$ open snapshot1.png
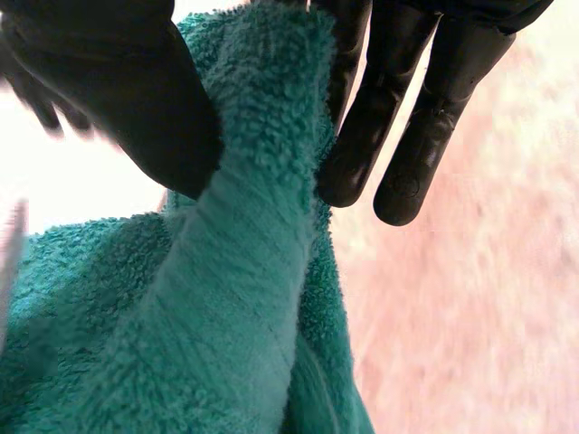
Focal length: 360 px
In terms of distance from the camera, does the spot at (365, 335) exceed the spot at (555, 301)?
Yes.
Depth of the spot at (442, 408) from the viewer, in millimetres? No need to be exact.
It's about 540 mm away.
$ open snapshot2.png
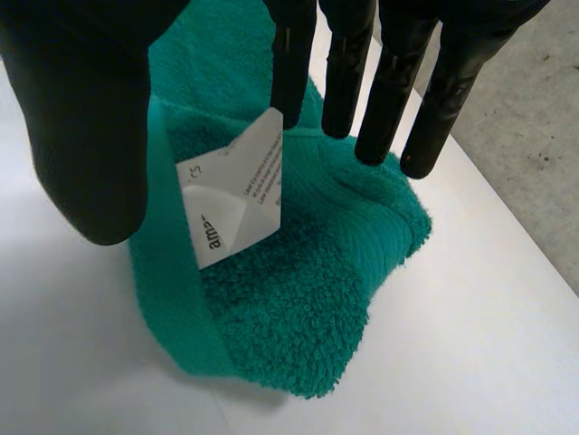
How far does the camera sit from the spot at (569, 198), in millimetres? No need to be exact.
It's about 483 mm away.
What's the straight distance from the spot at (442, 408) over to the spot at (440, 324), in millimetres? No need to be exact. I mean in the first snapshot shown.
~125 mm
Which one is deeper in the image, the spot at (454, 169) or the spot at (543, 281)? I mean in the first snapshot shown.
The spot at (454, 169) is farther.
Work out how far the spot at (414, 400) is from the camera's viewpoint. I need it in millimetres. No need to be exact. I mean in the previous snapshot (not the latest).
560 mm, roughly.
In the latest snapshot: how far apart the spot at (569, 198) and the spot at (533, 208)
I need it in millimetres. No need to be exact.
approx 44 mm
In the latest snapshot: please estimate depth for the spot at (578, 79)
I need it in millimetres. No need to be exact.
About 457 mm from the camera.
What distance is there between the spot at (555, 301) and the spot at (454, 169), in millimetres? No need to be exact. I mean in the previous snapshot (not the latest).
Looks like 239 mm.
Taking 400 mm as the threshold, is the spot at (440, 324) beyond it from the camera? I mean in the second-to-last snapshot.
Yes.
